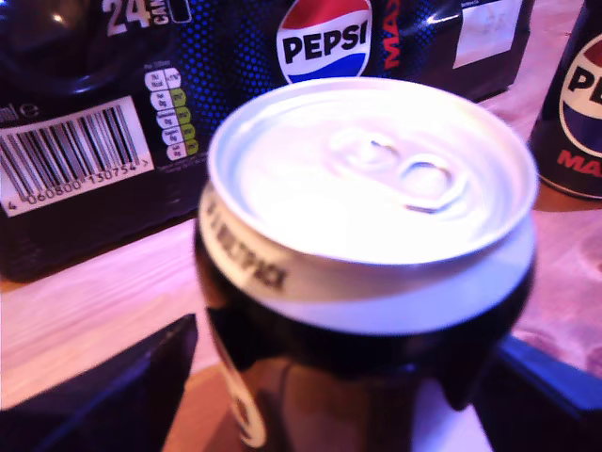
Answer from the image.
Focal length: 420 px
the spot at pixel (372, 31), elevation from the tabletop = 0.074 m.
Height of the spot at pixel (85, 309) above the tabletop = 0.000 m.
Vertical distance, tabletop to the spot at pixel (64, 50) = 0.095 m.
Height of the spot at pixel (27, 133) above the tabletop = 0.070 m.
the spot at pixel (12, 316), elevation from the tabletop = 0.000 m.
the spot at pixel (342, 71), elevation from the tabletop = 0.058 m.
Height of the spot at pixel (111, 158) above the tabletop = 0.050 m.
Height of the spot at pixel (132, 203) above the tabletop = 0.024 m.
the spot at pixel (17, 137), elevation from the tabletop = 0.069 m.
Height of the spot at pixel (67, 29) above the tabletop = 0.102 m.
